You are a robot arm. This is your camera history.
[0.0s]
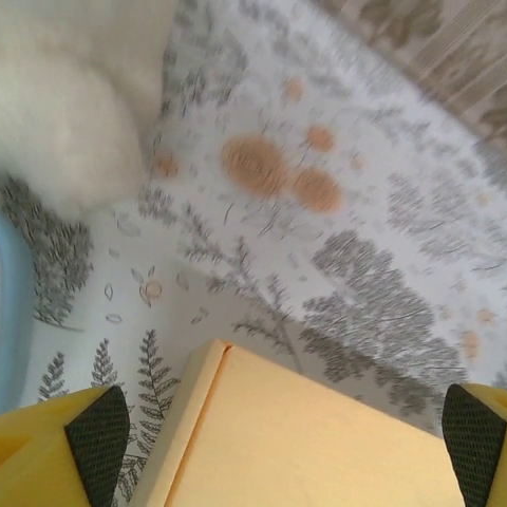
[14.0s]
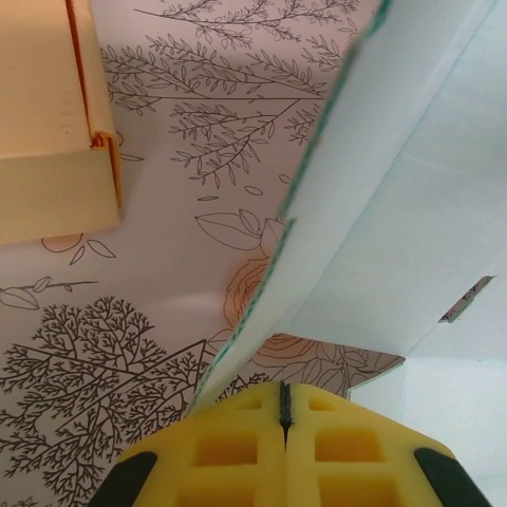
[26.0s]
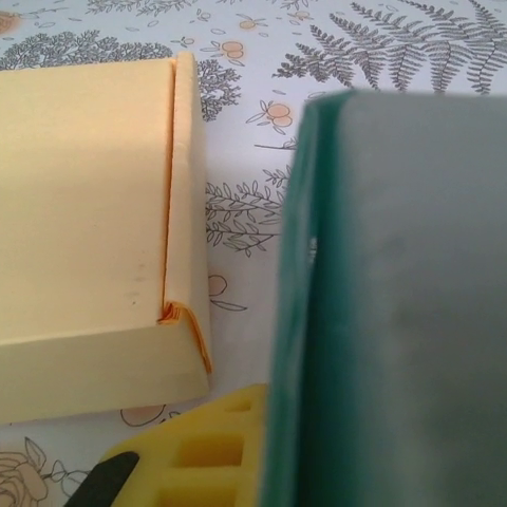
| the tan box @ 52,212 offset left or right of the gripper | Left 2.3 inches |
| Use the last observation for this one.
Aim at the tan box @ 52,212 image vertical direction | Up |
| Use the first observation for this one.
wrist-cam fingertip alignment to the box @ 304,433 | Right 0.3 inches; down 2.4 inches |
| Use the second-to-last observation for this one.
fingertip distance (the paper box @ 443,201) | 2.2 inches |
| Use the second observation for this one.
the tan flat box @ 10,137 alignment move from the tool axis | Left 2.7 inches; up 2.1 inches |
